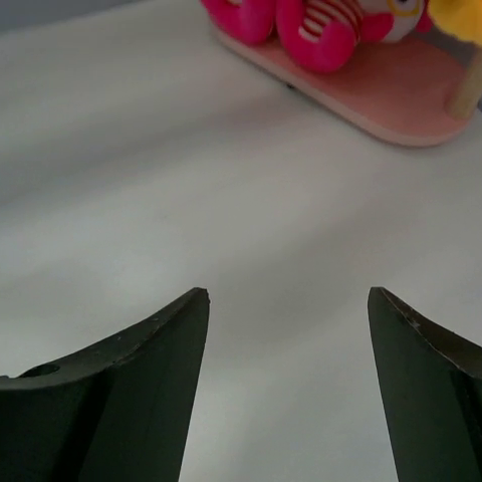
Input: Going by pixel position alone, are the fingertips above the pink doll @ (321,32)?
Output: No.
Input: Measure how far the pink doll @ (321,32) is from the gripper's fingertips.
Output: Around 388 mm.
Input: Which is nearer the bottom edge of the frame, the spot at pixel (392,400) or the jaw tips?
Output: The spot at pixel (392,400).
